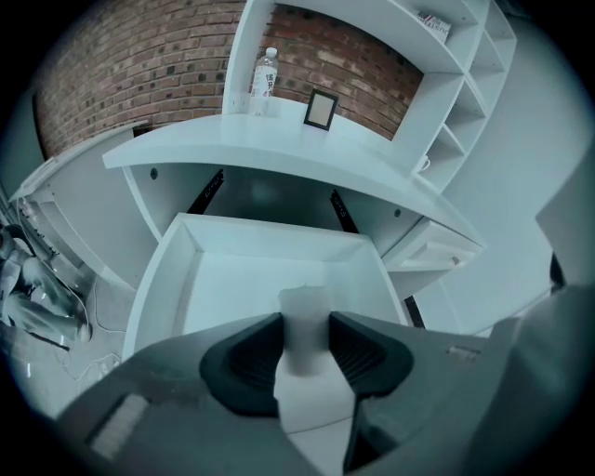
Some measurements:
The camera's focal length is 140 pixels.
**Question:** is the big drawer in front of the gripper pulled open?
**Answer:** yes, it's open

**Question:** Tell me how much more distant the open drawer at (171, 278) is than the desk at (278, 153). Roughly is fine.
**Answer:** Approximately 2 inches.

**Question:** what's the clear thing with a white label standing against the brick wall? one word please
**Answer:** bottle

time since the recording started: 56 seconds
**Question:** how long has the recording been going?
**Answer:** it's been going for 56 seconds.

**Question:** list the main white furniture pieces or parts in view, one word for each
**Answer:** desk, drawer, shelves

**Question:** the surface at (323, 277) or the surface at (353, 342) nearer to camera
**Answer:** The surface at (353, 342), by the look of it.

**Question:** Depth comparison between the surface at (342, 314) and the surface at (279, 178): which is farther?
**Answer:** The surface at (279, 178) lies farther out.

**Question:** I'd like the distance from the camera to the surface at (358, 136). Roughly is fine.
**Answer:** 20 inches from the camera.

